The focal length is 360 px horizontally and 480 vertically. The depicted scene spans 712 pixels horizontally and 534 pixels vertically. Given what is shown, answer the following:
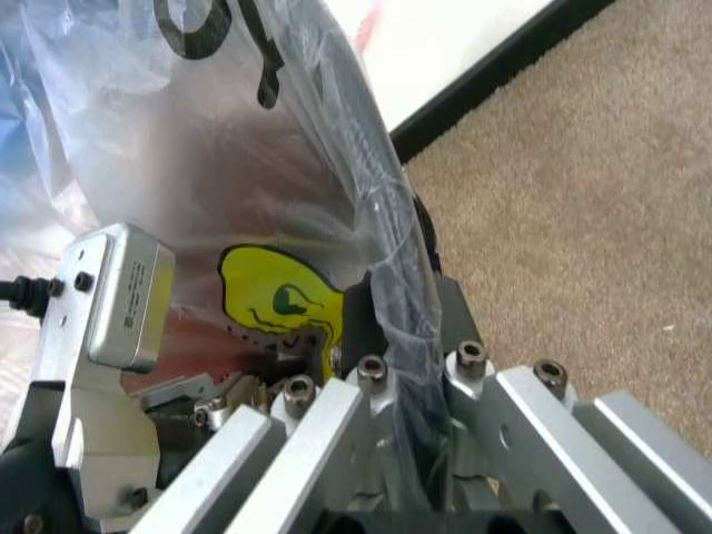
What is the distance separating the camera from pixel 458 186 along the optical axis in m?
0.482

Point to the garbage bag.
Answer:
(279, 189)

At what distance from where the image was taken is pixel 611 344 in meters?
0.351

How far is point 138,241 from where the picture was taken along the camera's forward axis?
0.141m

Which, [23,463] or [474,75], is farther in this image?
[474,75]

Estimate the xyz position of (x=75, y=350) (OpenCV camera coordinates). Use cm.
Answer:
(-9.6, 2.1, 12.3)

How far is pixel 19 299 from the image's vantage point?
0.462ft

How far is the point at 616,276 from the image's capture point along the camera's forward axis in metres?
0.368

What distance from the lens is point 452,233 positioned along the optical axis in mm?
464

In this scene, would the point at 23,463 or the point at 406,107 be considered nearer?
the point at 23,463

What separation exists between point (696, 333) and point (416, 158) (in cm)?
34.0

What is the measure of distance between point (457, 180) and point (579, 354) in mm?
215

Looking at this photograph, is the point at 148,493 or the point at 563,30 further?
the point at 563,30

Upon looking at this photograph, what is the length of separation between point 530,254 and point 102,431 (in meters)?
0.415

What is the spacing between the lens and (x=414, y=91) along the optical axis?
18.72 inches

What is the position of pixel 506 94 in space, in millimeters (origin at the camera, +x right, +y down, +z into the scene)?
(212, -181, 494)

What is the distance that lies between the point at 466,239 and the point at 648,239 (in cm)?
18.2

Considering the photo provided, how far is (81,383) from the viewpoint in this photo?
121 millimetres
